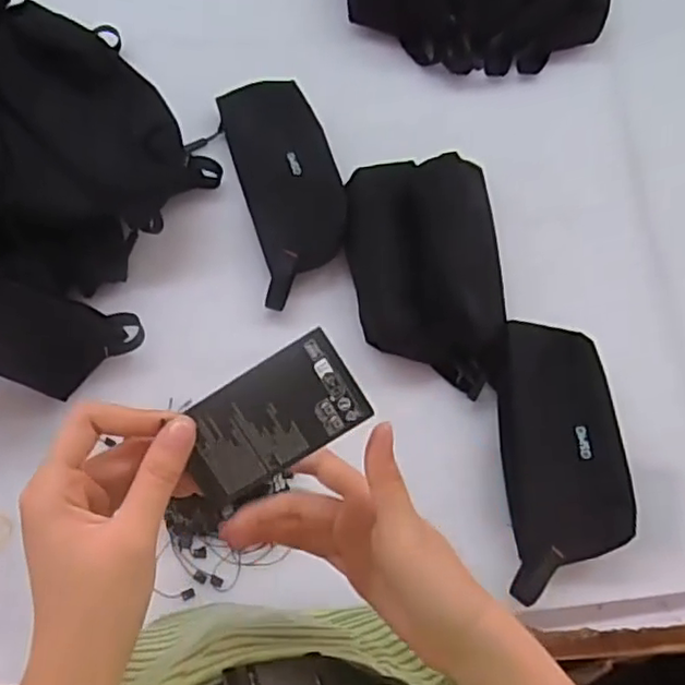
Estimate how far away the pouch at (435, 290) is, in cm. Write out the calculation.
Edge pixels: (430, 158), (471, 399)
True size ≈ 21.6 cm
Apparent size = sqrt((471 - 430)^2 + (399 - 158)^2) = 244 px
Focal length ≈ 680 px
Depth = focal length * true size / apparent size = 680 * 21.6 / 244 = 60.2 cm
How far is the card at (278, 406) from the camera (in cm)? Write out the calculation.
Edge pixels: (186, 471), (347, 368)
True size ≈ 9.0 cm
Apparent size = sqrt((347 - 186)^2 + (471 - 368)^2) = 191 px
Depth = focal length * true size / apparent size = 680 * 9.0 / 191 = 32.0 cm
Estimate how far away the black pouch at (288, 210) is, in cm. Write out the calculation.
Edge pixels: (230, 91), (283, 308)
True size ≈ 20.9 cm
Apparent size = sqrt((283 - 230)^2 + (308 - 91)^2) = 223 px
Depth = focal length * true size / apparent size = 680 * 20.9 / 223 = 63.7 cm
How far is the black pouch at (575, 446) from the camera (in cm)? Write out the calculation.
Edge pixels: (512, 320), (532, 605)
True size ≈ 23.2 cm
Apparent size = sqrt((532 - 512)^2 + (605 - 320)^2) = 286 px
Depth = focal length * true size / apparent size = 680 * 23.2 / 286 = 55.2 cm
